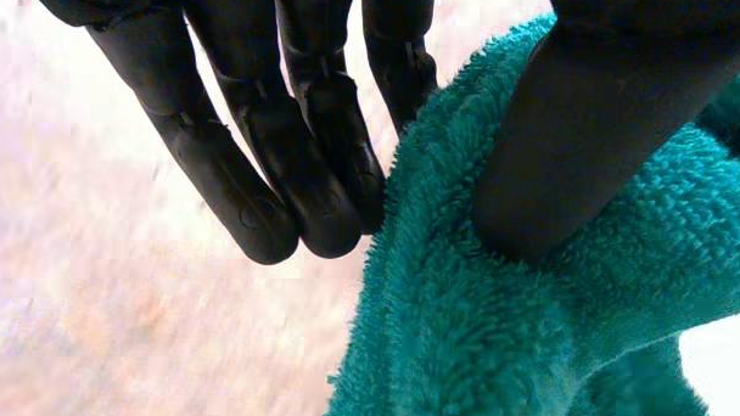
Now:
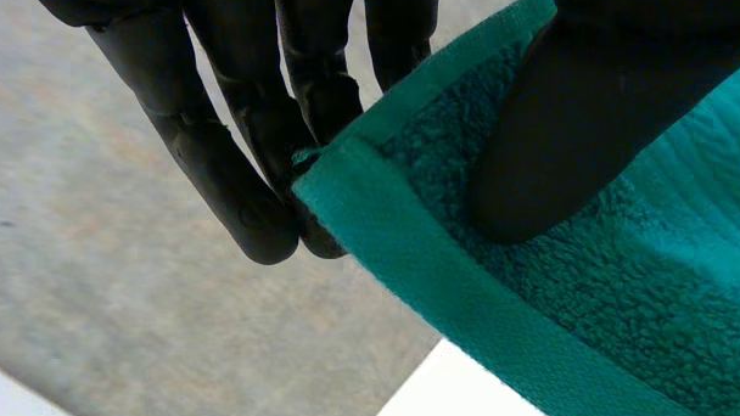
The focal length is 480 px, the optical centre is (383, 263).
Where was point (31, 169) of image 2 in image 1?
out of view
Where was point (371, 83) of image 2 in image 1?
[348, 299]
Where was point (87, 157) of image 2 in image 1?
[39, 326]
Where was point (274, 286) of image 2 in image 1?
out of view
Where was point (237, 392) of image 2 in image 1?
out of view
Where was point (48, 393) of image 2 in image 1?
out of view
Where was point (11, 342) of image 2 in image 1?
out of view
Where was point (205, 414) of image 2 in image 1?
out of view
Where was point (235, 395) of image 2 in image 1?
out of view
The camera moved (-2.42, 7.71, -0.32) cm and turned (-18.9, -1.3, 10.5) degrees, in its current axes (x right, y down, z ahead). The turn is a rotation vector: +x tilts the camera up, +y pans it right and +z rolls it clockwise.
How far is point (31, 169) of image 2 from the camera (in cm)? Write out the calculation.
Match in image 1: out of view, so can't triangulate
Depth ≈ 48.9 cm
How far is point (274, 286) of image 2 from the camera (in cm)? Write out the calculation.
Match in image 1: out of view, so can't triangulate
Depth ≈ 58.1 cm
